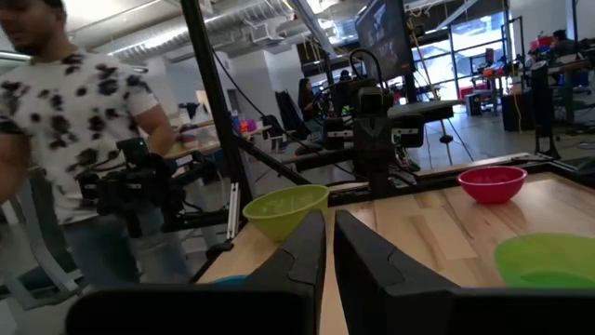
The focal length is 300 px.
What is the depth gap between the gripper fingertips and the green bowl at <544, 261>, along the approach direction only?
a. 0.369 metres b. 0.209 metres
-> b.
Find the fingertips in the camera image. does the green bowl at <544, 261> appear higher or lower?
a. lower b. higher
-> a.
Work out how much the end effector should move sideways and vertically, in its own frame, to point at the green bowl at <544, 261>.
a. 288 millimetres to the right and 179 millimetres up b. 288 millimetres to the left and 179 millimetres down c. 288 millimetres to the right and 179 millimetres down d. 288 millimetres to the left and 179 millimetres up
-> c.
